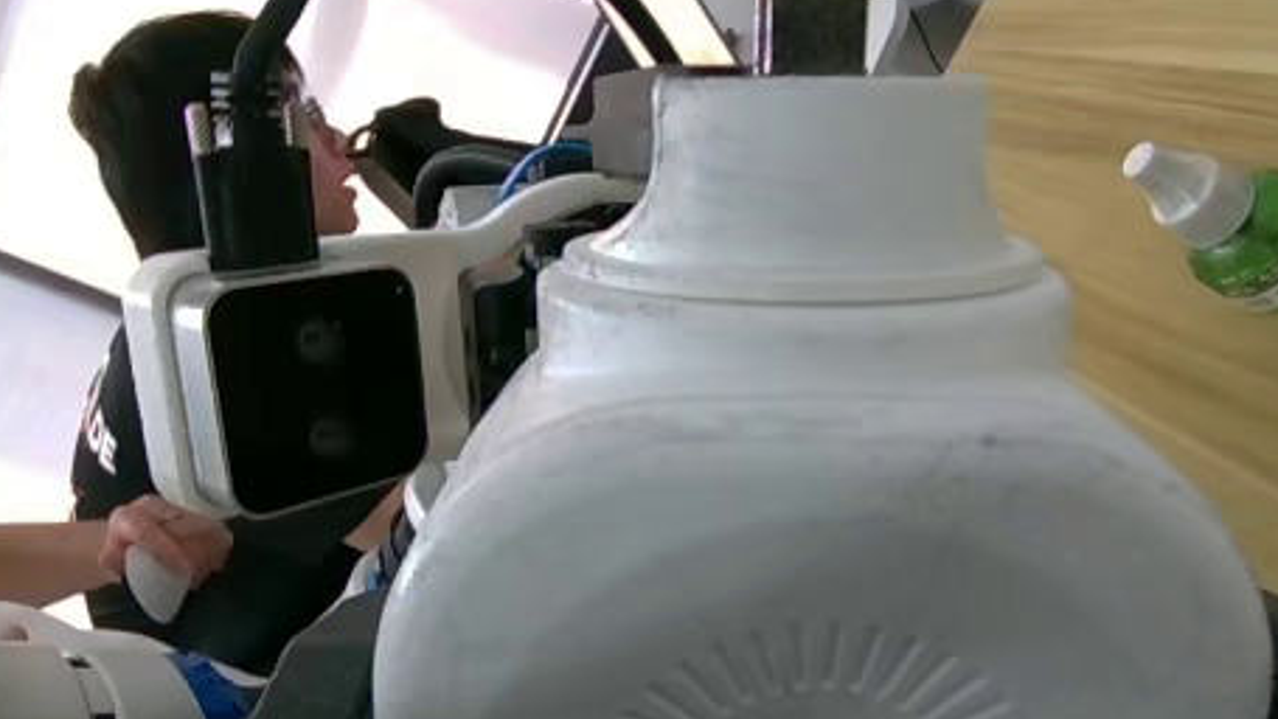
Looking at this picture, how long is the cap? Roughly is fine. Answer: approx. 45mm
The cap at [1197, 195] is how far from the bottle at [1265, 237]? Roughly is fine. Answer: approx. 29mm
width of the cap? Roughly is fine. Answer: approx. 25mm
